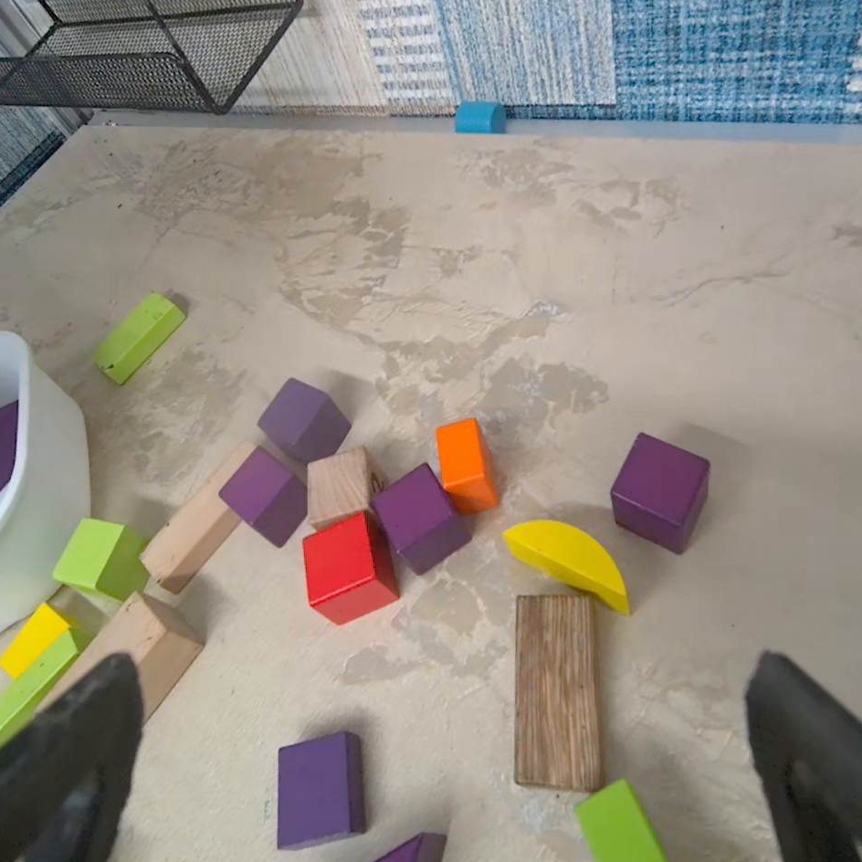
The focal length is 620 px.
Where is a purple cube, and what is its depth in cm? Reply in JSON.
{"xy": [660, 484], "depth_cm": 24.2}
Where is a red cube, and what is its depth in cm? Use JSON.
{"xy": [350, 572], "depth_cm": 25.9}
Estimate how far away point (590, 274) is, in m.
0.351
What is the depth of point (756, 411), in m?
0.278
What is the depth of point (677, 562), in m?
0.253
